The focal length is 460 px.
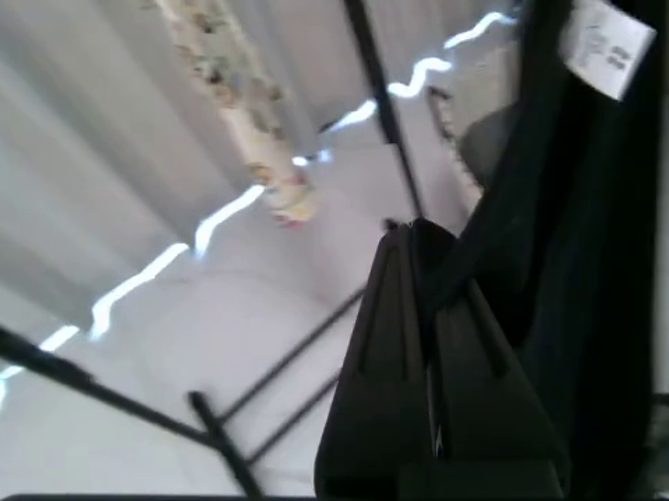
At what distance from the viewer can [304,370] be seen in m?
1.161

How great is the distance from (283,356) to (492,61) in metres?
0.889

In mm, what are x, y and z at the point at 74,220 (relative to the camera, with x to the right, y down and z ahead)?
(-760, -88, 1395)

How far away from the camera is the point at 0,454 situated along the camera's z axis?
1319 mm

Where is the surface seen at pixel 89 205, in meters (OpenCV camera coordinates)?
(-0.719, -0.134, 1.400)

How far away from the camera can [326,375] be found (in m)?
1.133

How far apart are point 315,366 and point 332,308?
16.9 centimetres

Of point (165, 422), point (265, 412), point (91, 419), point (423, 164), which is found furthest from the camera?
point (423, 164)

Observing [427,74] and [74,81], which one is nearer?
[74,81]

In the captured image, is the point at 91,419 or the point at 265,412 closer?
the point at 265,412

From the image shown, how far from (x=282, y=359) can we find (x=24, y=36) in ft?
3.216

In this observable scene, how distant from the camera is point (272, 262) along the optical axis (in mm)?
1422

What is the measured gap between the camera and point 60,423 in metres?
1.315

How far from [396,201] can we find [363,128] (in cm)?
40.9

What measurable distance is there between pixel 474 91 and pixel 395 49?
77.5cm

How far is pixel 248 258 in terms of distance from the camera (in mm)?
1468

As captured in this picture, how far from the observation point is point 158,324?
1420 millimetres

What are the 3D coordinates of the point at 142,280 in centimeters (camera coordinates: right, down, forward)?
(-63.1, 10.0, 155.9)

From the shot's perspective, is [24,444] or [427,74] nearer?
[24,444]

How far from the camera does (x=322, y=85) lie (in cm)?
161.1

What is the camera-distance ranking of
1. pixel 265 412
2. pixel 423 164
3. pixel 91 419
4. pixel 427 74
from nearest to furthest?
pixel 265 412 < pixel 91 419 < pixel 423 164 < pixel 427 74

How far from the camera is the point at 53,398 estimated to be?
137.6cm

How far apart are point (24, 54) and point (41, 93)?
0.091 metres
